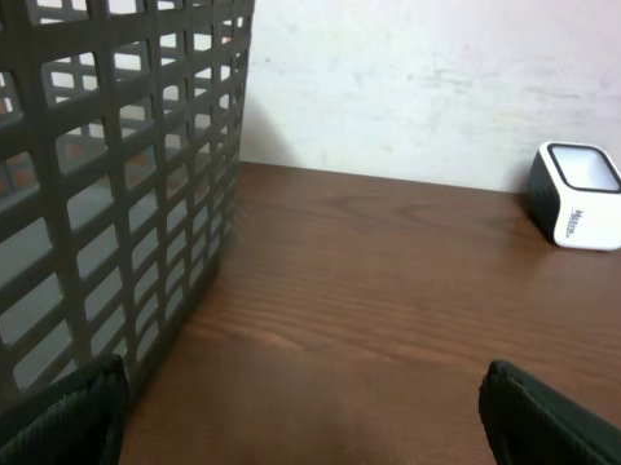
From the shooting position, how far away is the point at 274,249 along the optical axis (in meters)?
0.44

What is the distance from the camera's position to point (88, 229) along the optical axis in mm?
160

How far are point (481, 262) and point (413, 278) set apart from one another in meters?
0.09

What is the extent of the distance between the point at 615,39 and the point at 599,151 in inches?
5.18

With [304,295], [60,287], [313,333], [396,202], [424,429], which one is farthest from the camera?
[396,202]

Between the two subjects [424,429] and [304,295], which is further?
[304,295]

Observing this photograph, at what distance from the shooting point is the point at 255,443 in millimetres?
255

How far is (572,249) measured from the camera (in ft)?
1.57

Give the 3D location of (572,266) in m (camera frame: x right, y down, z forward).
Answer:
(0.282, 0.037, 0.450)

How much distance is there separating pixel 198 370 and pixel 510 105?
496 millimetres

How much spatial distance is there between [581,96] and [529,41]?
0.328ft

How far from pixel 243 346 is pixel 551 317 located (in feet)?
0.90

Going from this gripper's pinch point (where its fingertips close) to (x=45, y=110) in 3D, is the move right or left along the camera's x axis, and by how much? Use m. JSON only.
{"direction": "left", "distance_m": 0.078}

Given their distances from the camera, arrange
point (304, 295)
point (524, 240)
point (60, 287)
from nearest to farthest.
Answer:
point (60, 287) → point (304, 295) → point (524, 240)

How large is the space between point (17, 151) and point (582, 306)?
446 millimetres

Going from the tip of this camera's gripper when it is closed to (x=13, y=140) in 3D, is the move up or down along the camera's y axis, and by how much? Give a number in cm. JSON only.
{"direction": "up", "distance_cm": 5.9}

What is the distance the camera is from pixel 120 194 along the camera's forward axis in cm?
17.8

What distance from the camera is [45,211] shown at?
0.441 feet

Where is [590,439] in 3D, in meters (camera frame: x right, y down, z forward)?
(0.041, 0.031, 0.062)

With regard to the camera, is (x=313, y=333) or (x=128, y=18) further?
(x=313, y=333)

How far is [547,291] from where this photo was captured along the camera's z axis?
16.07 inches

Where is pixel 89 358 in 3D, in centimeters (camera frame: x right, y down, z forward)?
(-9.5, 5.4, 17.9)

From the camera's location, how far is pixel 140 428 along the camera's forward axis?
25.8 centimetres

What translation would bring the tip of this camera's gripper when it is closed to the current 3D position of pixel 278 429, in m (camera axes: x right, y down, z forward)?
(-0.019, 0.091, 0.170)

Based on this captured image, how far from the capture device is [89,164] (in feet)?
0.50

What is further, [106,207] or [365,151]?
[365,151]

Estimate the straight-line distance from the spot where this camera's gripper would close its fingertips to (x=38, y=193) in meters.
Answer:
0.10
